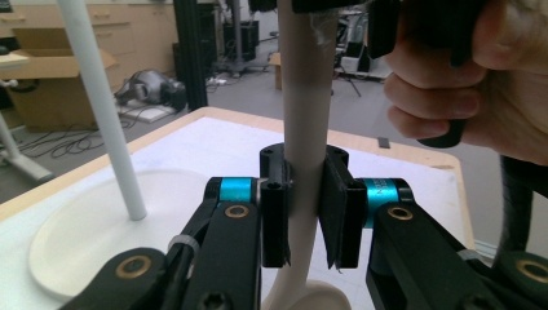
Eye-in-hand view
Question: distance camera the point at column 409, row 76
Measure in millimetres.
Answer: The depth is 159 millimetres.

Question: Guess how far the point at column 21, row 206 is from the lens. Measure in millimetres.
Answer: Approximately 378 millimetres.

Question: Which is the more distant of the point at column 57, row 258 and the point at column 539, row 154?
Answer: I'd go with the point at column 57, row 258.

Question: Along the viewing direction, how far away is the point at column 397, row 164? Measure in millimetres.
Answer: The depth is 466 millimetres.

